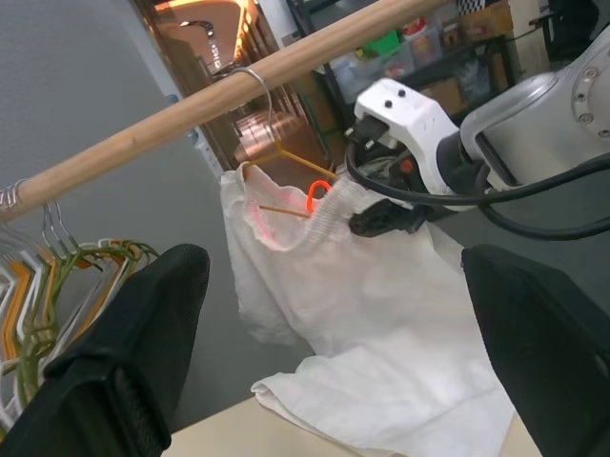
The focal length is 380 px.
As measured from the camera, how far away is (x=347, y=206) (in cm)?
34.4

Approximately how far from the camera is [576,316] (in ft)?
0.210

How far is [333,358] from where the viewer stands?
42.4 cm

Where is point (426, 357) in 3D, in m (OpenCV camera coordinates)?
(0.120, 0.125, 0.363)

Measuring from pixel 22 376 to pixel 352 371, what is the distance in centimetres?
29.8

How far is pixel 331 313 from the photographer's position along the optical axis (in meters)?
0.421

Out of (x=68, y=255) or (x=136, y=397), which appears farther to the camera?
(x=68, y=255)

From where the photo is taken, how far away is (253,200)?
400 millimetres

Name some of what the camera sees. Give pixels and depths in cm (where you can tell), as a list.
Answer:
- wooden rail (197,105): 25.9 cm
- wire hanger (307,164)
- shorts (334,285): 40.5 cm

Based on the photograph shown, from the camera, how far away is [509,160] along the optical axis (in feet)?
0.749

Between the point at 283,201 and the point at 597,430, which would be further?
the point at 283,201

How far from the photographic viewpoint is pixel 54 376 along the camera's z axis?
0.062m

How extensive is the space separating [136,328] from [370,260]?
0.329 metres

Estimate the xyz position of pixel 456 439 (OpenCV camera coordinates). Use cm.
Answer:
(11.9, 16.4, 28.9)

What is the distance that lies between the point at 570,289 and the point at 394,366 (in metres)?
0.331

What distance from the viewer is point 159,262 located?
84mm

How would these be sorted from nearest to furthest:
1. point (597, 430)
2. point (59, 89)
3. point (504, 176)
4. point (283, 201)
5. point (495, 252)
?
point (597, 430), point (495, 252), point (504, 176), point (283, 201), point (59, 89)

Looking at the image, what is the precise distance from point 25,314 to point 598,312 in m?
0.401
